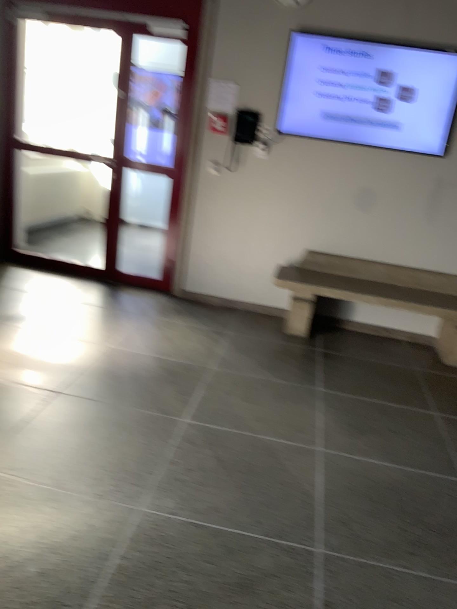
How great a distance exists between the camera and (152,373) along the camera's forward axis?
3037 millimetres

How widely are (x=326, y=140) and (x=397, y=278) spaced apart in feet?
4.02

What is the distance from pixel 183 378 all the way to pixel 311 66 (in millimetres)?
2507

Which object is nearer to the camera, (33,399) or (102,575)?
(102,575)

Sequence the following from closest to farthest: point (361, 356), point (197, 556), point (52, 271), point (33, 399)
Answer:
point (197, 556)
point (33, 399)
point (361, 356)
point (52, 271)

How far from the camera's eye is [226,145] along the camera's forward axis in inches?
163

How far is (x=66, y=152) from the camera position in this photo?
4527mm

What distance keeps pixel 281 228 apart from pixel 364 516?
8.64 feet

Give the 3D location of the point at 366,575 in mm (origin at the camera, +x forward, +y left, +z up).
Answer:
(1802, -483, -962)

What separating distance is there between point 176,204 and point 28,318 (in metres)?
1.58

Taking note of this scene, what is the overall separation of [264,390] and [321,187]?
187 cm

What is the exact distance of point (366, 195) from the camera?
161 inches

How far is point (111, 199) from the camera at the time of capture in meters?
4.61

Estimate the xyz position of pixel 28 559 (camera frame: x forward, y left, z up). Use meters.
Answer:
(1.68, 0.66, -0.84)

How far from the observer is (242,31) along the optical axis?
3.88m

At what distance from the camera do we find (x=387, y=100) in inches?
150

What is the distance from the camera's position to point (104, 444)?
91.0 inches

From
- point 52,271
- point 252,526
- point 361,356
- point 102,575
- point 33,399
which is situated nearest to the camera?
point 102,575

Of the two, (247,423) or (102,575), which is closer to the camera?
(102,575)

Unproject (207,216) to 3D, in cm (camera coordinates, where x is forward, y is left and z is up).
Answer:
(436, 19, 73)

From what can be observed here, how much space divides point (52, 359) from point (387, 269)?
2665 millimetres

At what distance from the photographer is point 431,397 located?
3.29 m

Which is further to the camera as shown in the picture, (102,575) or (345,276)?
(345,276)
